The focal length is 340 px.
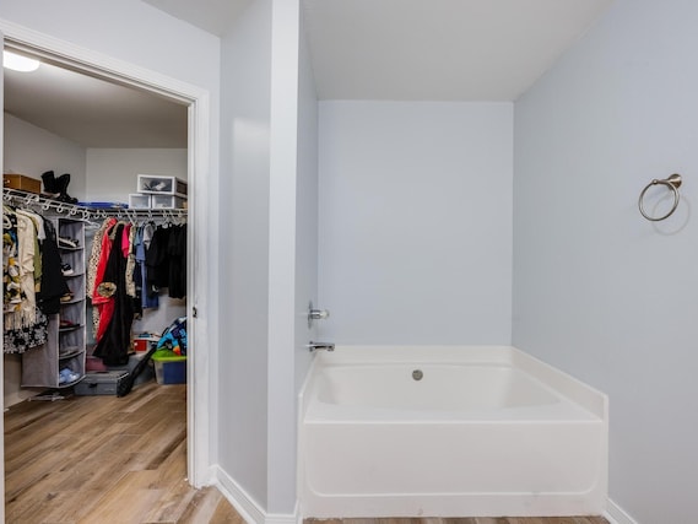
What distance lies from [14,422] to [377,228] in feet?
9.46

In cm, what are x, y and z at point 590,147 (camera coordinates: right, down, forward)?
(113, -53, 154)

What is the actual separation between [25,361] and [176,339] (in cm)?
108

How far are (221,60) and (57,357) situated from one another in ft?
8.89

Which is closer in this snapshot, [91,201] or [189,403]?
[189,403]

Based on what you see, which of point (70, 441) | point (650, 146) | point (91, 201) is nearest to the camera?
point (650, 146)

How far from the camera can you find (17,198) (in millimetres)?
2494

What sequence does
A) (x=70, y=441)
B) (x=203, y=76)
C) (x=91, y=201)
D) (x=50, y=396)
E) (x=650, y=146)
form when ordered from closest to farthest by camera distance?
(x=650, y=146) → (x=203, y=76) → (x=70, y=441) → (x=50, y=396) → (x=91, y=201)

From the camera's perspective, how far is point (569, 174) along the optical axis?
5.52ft

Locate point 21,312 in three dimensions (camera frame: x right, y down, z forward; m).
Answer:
(-2.26, 0.35, 2.35)

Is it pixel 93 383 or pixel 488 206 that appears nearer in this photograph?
pixel 488 206

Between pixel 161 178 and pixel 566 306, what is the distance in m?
3.43

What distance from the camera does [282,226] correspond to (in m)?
1.35

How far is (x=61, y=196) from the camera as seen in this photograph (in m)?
2.96

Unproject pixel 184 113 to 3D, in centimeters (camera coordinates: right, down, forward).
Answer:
(-135, -122, 278)

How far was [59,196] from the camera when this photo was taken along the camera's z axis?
2935 mm

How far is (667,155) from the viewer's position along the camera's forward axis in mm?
1176

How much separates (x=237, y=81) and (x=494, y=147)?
5.42 feet

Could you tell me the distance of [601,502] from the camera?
1.44m

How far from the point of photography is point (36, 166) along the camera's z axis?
10.1ft

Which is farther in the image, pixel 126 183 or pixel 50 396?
pixel 126 183

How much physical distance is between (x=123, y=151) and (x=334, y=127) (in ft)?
8.78

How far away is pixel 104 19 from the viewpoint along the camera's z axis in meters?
1.40
